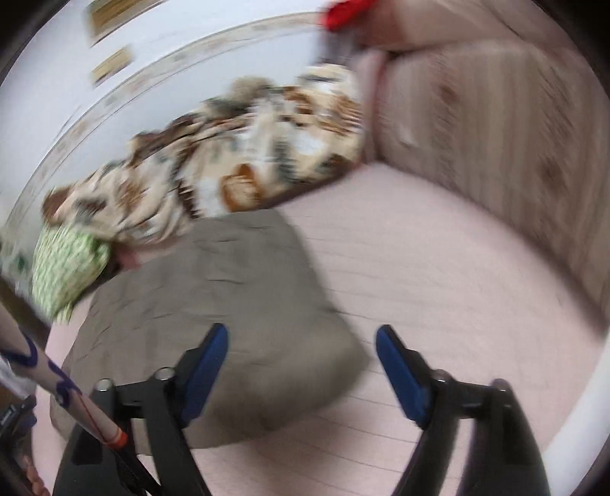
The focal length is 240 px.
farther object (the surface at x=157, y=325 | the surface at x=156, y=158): the surface at x=156, y=158
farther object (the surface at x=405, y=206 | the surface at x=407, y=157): the surface at x=407, y=157
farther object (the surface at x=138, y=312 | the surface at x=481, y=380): the surface at x=138, y=312
